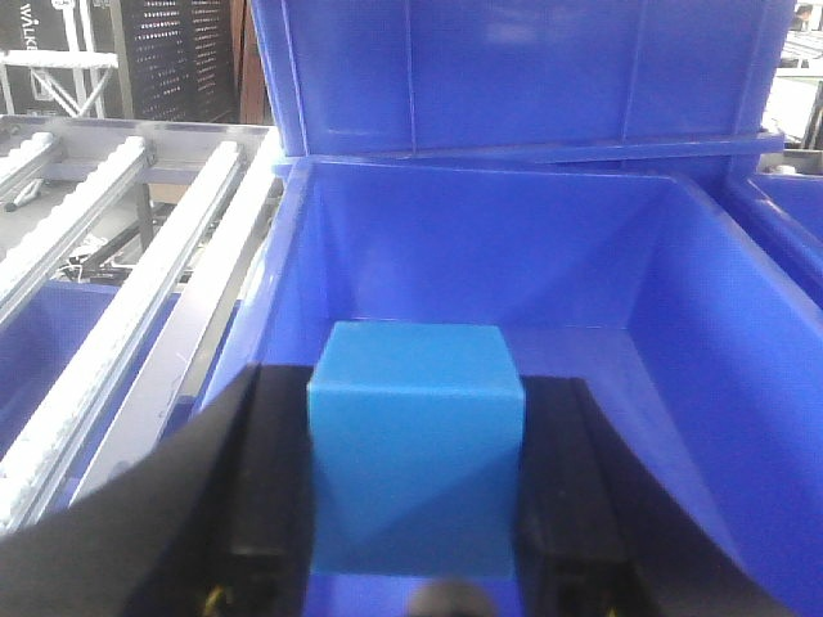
Q: Looking at the picture, what's the actual width of the blue block seen at [416, 405]? Measure in m.
A: approximately 0.032m
Q: the large blue bin seen at [619, 282] or the blue block seen at [416, 405] nearer to camera
A: the blue block
